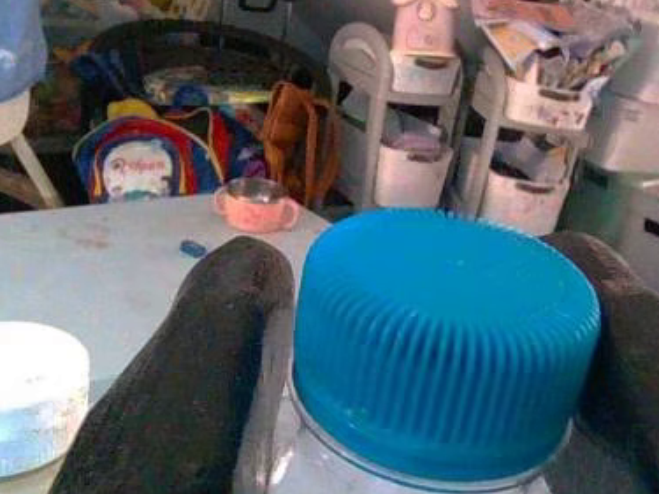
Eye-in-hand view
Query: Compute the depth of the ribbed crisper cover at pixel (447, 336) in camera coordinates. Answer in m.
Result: ~0.06 meters
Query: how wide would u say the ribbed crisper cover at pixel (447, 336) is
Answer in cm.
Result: ~3 centimeters
